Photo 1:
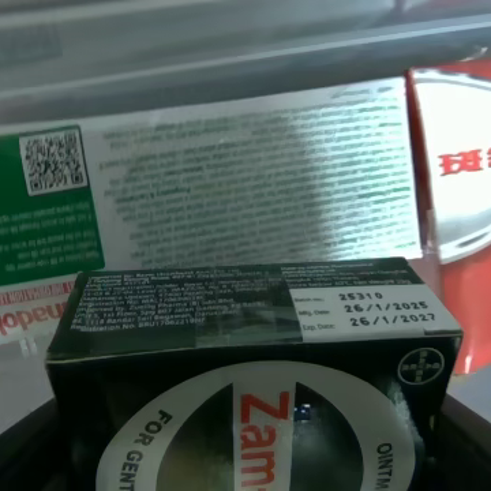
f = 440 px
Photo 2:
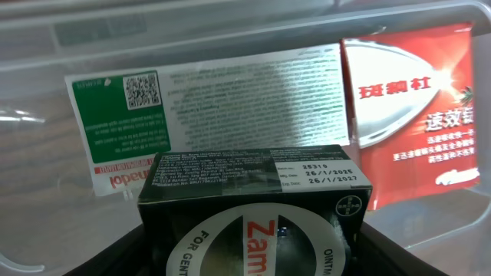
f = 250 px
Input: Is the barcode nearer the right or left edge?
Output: left
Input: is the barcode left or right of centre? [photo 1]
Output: left
